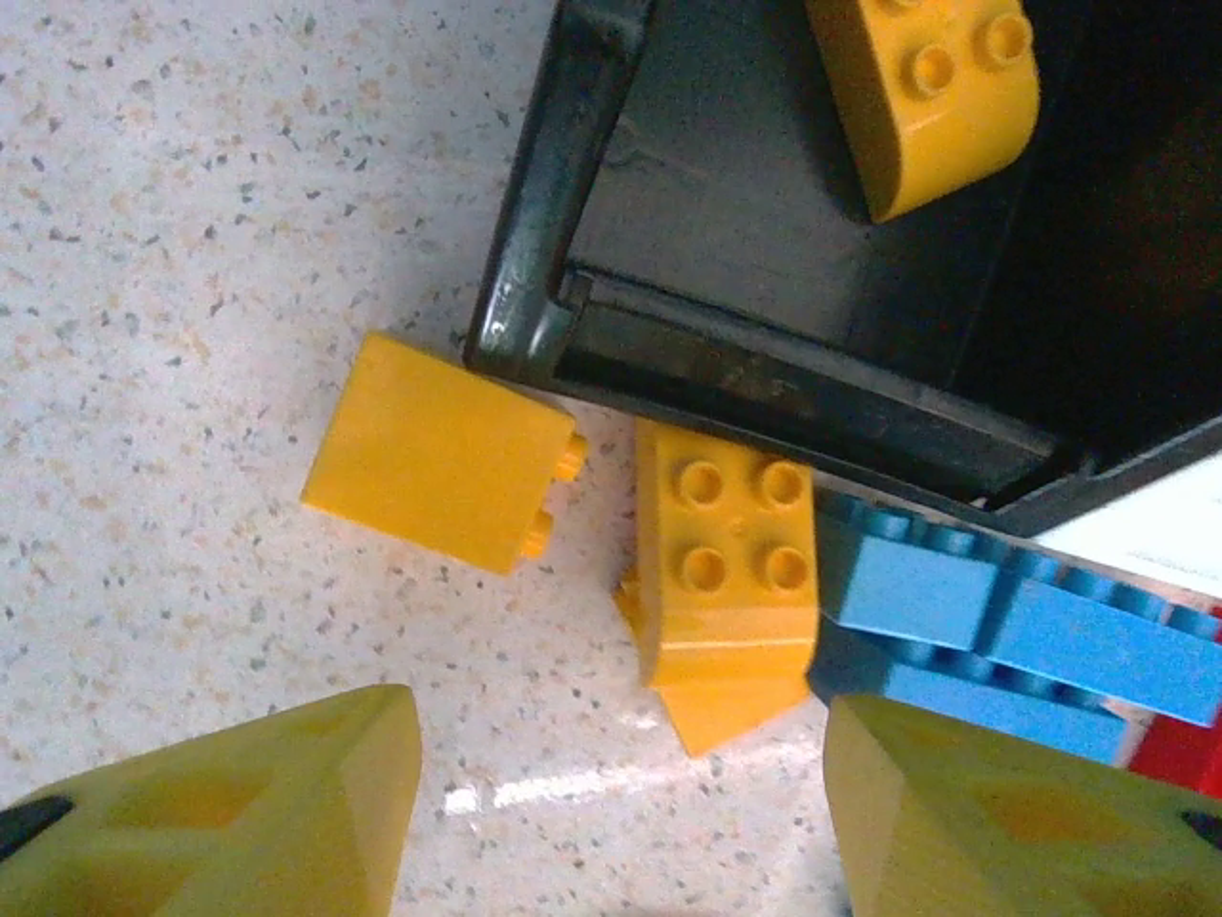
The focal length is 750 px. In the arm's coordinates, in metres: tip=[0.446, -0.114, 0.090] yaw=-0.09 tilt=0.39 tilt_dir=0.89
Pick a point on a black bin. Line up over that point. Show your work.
Black bin: pixel (764, 373)
Going straight down, the gripper lands at: (549, 560)
Offset right in the picture ~ 0.031 m
Offset up in the picture ~ 0.043 m
Picture right, in the arm's axes = (cos(yaw), sin(yaw)) = (cos(-0.09), sin(-0.09)) = (0.996, -0.090)
Picture up, in the arm's axes = (-sin(yaw), cos(yaw)) = (0.090, 0.996)
Move = offset right * picture right + offset up * picture up = 0.031 * (0.996, -0.090) + 0.043 * (0.090, 0.996) = (0.035, 0.040) m
Goal = tip + move = (0.446, -0.114) + (0.035, 0.040) = (0.481, -0.074) m
Distance to move = sqrt(0.035**2 + 0.040**2) = 0.053 m
Lined up before the move (within 0.02 m)? 0.053 >= 0.02, so no
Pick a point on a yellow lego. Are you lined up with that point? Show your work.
Yellow lego: pixel (724, 572)
Going straight down, the gripper lands at: (549, 560)
Offset right in the picture ~ 0.029 m
Offset up in the picture ~ 0.007 m
Picture right, in the arm's axes = (cos(yaw), sin(yaw)) = (cos(-0.09), sin(-0.09)) = (0.996, -0.090)
Picture up, in the arm's axes = (-sin(yaw), cos(yaw)) = (0.090, 0.996)
Move = offset right * picture right + offset up * picture up = 0.029 * (0.996, -0.090) + 0.007 * (0.090, 0.996) = (0.030, 0.004) m
Goal = tip + move = (0.446, -0.114) + (0.030, 0.004) = (0.476, -0.110) m
Distance to move = sqrt(0.030**2 + 0.004**2) = 0.030 m
Lined up (within 0.02 m)? 0.030 >= 0.02, so no
